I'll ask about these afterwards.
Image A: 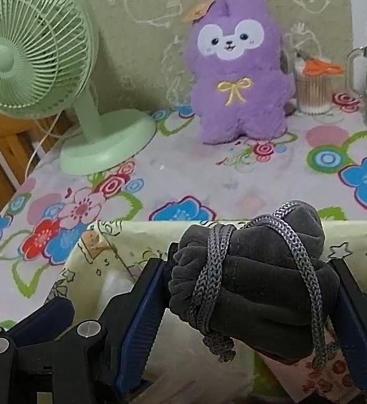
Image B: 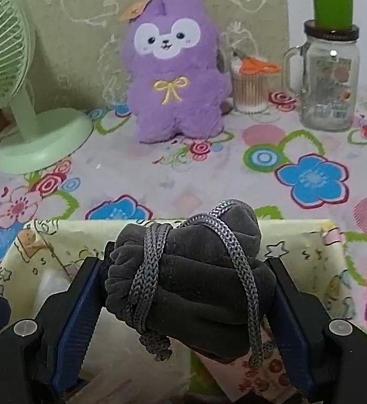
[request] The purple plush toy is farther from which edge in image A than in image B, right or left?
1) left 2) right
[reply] 1)
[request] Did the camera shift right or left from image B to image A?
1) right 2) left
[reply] 2)
